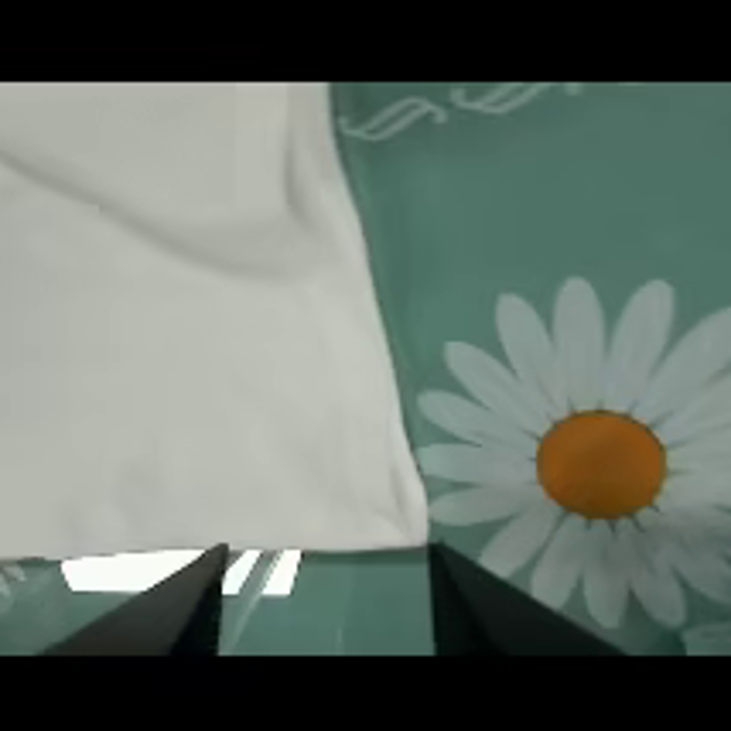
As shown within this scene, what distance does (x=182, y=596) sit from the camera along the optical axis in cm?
15.3

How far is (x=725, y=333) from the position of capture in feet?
0.77

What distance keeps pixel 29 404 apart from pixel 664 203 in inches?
10.51

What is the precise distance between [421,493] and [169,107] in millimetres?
160

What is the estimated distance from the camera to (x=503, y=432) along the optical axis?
26.7 centimetres

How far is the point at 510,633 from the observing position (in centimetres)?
14.1

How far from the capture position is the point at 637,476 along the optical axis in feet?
0.84

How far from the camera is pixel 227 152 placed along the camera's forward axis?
26.4 centimetres

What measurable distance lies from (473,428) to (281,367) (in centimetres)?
7.3

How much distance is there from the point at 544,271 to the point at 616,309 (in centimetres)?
2.4

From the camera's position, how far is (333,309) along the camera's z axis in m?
0.27

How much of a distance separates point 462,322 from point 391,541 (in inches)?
3.56

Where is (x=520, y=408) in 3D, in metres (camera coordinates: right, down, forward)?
(0.051, 0.014, 0.262)

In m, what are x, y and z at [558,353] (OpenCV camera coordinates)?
(0.061, -0.004, 0.252)

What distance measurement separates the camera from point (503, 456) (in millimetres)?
270

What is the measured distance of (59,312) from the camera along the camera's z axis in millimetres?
316

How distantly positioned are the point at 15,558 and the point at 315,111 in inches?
10.76

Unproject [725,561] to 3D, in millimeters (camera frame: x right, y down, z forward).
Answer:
(117, 64, 258)
